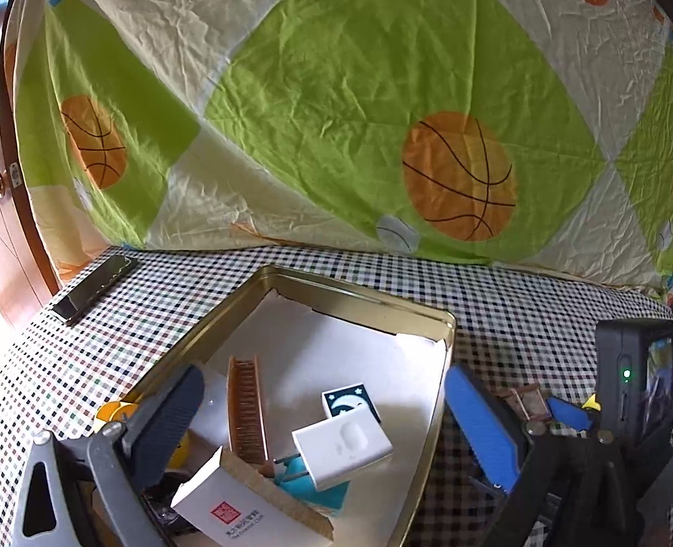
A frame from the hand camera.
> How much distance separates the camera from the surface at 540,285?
14.2 in
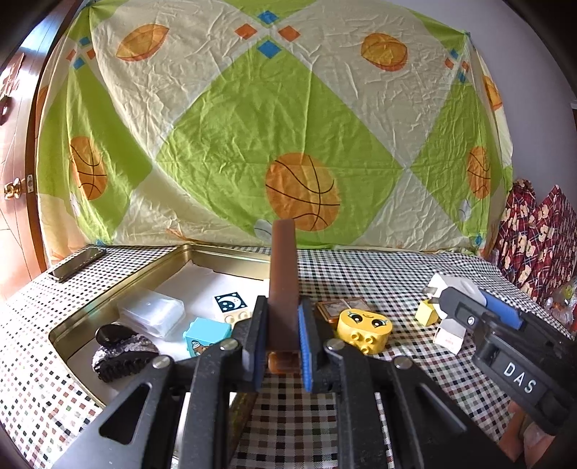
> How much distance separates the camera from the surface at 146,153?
14.7 in
